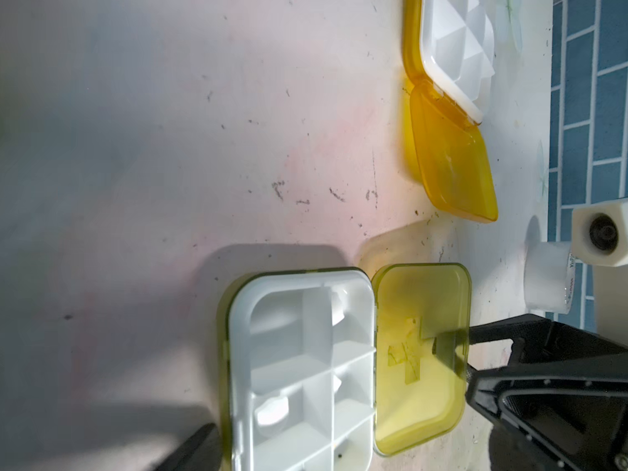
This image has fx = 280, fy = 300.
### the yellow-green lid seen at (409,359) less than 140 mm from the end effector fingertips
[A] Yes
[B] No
[A] Yes

